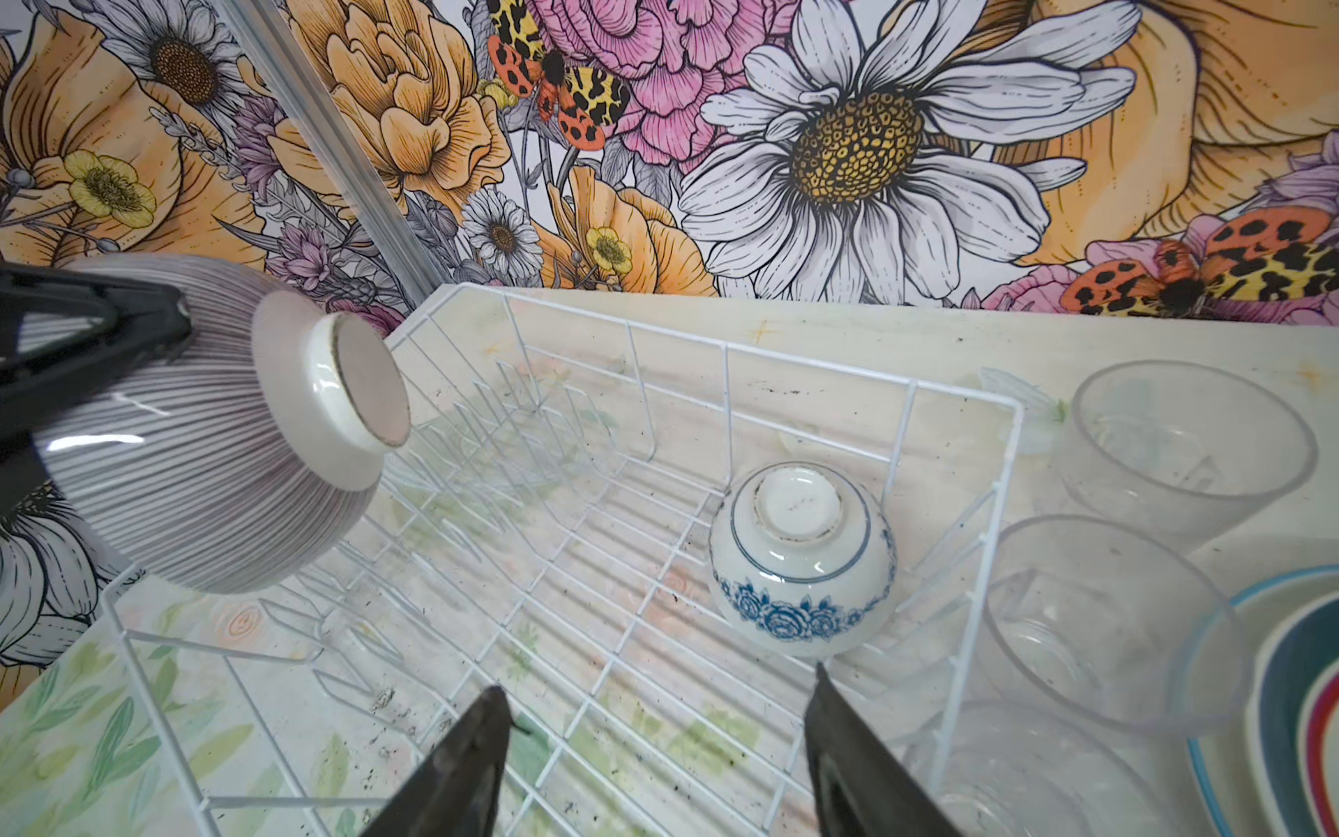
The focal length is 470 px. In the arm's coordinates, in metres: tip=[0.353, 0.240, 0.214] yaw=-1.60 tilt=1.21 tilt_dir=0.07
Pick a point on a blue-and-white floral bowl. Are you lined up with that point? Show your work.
Blue-and-white floral bowl: pixel (802, 536)
Going straight down, the gripper lands at: (749, 822)
Offset right in the image ≈ 0.049 m
Offset up in the image ≈ 0.104 m
Image right, in the arm's axes = (cos(yaw), sin(yaw)) = (cos(-1.60), sin(-1.60)) = (-0.029, -1.000)
Image up, in the arm's axes = (-sin(yaw), cos(yaw)) = (1.000, -0.029)
Move = offset right × image right + offset up × image up = 0.049 × (-0.029, -1.000) + 0.104 × (1.000, -0.029) = (0.103, -0.052) m
New position = tip + move = (0.353, 0.240) + (0.103, -0.052) = (0.456, 0.188) m
Length of the move = √(0.103² + (-0.052)²) = 0.115 m
Lined up (within 0.02 m)? 0.115 ≥ 0.02, so no
